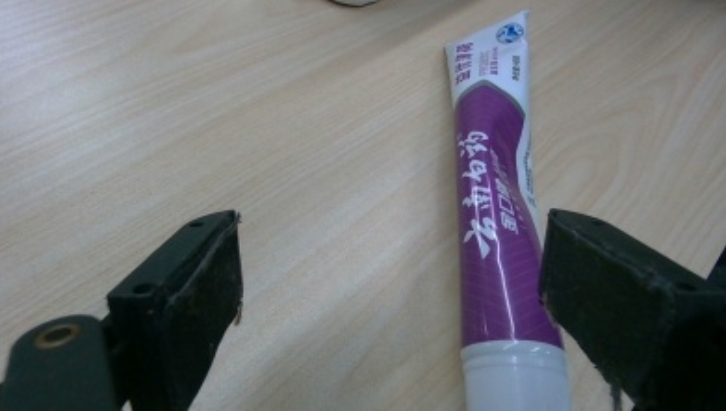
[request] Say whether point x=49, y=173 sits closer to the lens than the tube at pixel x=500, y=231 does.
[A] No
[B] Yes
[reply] A
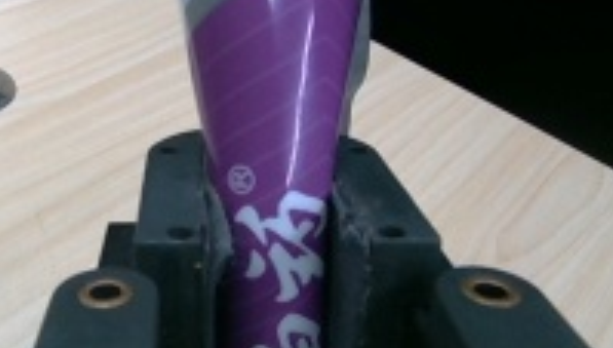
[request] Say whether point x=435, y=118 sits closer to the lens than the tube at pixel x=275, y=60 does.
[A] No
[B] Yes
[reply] A
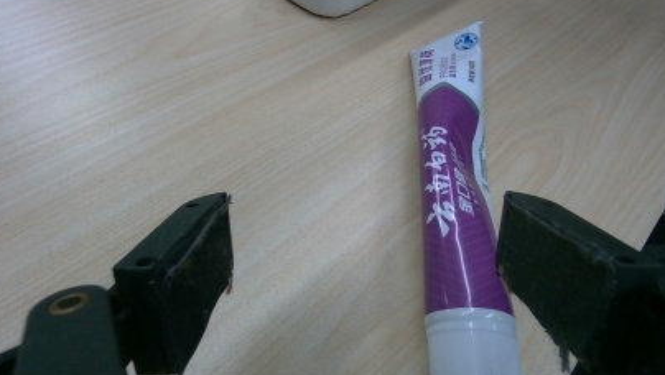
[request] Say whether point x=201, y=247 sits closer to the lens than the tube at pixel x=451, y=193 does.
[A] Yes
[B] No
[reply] A
